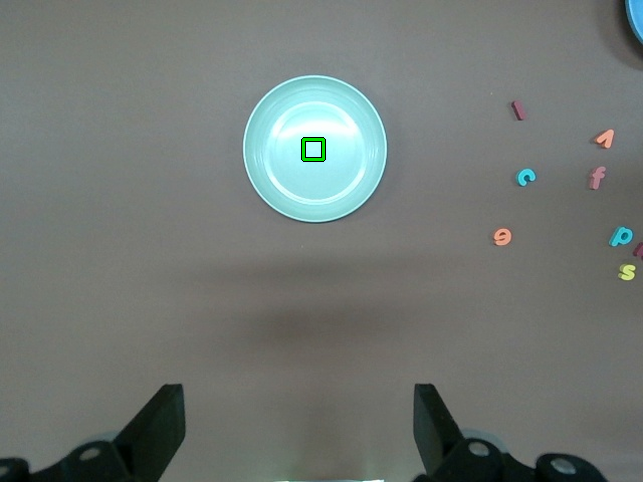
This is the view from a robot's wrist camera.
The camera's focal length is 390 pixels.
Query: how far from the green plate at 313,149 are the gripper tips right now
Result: 43.3 cm
